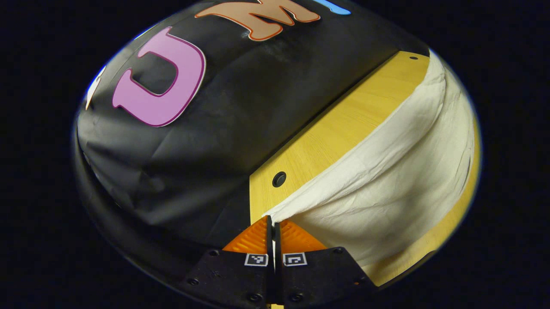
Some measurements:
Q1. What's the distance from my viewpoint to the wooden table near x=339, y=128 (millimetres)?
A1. 324 mm

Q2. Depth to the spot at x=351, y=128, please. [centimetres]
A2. 29.5 cm

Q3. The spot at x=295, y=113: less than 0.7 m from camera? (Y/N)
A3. Y

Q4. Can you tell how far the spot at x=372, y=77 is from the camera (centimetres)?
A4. 31.8 cm

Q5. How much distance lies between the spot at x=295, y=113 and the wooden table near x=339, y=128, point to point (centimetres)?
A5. 13.7 cm

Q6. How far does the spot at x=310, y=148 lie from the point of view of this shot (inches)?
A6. 14.3 in

